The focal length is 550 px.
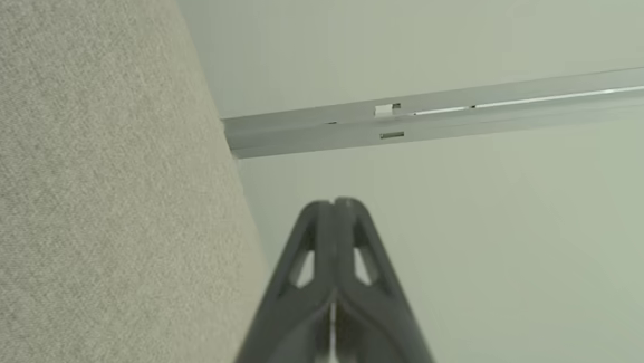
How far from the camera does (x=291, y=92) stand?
765 mm

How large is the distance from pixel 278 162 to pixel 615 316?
59.2 cm

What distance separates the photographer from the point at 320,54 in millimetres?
728

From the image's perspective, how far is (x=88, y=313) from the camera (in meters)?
0.225

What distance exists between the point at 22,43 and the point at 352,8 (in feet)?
1.747

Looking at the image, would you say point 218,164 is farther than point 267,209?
No

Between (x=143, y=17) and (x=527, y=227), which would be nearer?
(x=143, y=17)

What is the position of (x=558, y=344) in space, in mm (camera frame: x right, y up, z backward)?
(402, -277, -928)

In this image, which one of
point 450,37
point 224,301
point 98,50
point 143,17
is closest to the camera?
point 98,50

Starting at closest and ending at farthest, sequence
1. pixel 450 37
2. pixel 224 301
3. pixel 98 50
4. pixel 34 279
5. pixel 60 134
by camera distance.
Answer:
pixel 34 279
pixel 60 134
pixel 98 50
pixel 224 301
pixel 450 37

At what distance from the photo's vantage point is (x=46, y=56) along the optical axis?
21.6 cm

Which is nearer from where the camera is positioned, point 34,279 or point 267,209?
point 34,279

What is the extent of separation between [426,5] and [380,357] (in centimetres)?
66.0

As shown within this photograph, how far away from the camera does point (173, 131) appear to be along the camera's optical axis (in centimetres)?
32.5

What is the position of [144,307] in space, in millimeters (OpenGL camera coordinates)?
(-87, -62, -268)

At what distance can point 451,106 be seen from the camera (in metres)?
0.739

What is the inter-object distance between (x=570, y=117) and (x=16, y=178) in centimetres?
68.9

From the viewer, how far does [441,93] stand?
0.735 m

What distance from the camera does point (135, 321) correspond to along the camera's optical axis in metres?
0.258

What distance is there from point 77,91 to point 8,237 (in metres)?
0.074

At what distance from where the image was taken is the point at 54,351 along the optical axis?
20.4 centimetres

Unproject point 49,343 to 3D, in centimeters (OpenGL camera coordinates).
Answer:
(-10.2, -6.1, -20.2)

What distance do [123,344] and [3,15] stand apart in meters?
0.147
